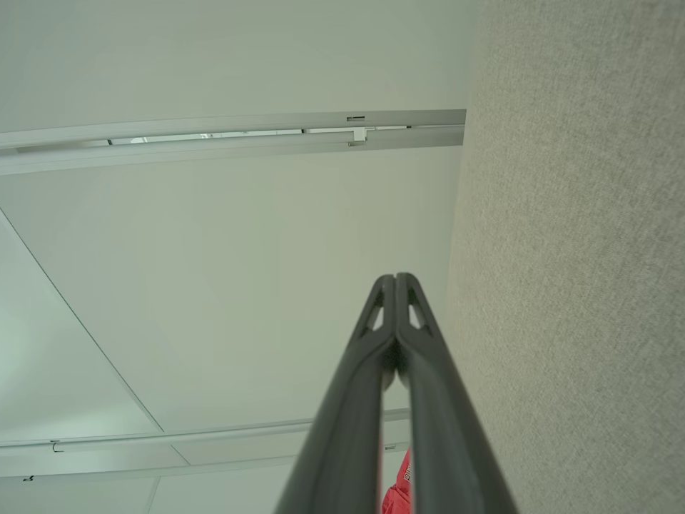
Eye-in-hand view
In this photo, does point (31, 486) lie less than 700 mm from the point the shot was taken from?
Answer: No.
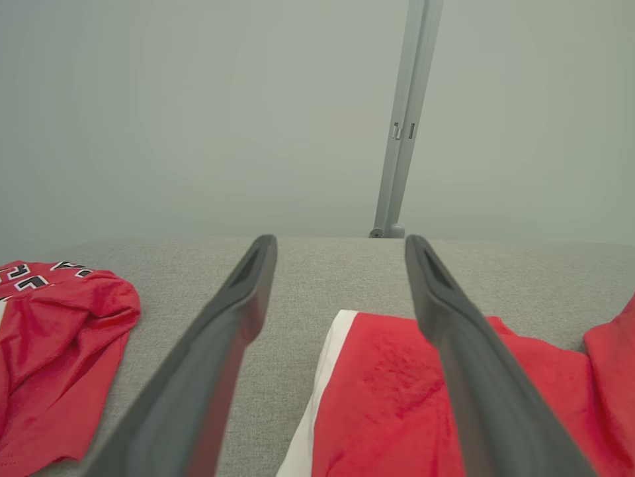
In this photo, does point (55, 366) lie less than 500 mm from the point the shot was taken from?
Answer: Yes.
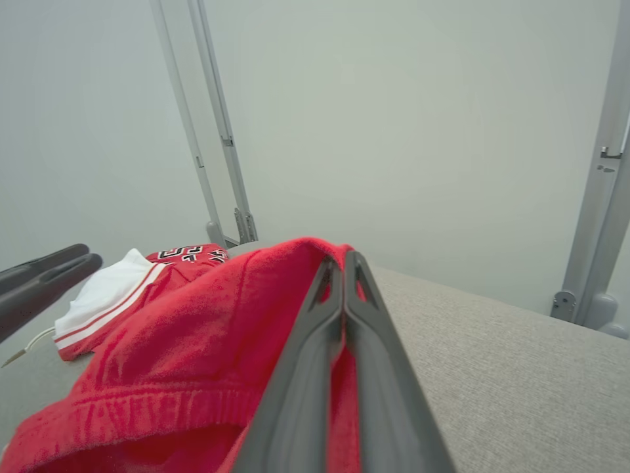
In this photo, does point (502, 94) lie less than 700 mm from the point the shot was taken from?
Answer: Yes.
